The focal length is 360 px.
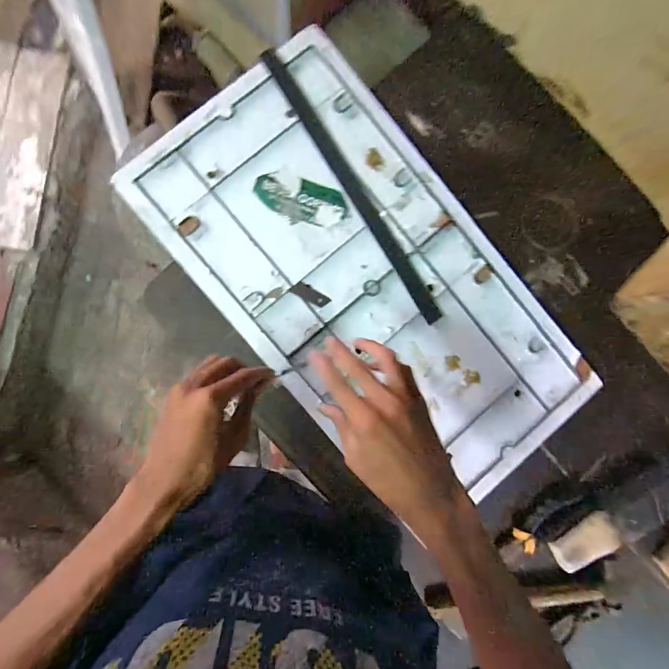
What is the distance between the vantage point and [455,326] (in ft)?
1.582

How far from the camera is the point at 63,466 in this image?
1220 millimetres

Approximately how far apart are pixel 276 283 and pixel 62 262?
3.416 feet

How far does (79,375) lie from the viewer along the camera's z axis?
117.8 cm

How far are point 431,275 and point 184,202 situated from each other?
1.094ft

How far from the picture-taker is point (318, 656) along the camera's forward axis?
0.209 meters

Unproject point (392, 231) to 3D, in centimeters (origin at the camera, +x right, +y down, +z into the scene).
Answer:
(7.7, -13.7, 47.8)

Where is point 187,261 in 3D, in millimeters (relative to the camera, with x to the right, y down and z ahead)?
(-184, -92, 452)

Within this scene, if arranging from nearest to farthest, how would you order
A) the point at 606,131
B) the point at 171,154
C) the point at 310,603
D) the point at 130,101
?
1. the point at 310,603
2. the point at 606,131
3. the point at 171,154
4. the point at 130,101

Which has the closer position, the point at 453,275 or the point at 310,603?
the point at 310,603

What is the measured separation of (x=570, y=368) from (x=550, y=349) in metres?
0.039

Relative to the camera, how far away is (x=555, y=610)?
0.502 m

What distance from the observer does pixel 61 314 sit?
3.780 ft

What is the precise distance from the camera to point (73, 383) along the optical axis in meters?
1.178

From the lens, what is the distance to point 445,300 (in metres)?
0.483

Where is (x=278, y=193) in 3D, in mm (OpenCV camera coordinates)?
(-72, -183, 465)

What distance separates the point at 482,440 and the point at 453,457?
46 millimetres

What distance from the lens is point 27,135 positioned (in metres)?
1.060

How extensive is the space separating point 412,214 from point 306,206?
5.57 inches

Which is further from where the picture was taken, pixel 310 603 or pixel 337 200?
pixel 337 200

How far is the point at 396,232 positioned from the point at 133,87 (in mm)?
1148

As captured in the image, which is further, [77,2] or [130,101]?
[130,101]

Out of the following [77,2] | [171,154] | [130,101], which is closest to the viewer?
[171,154]
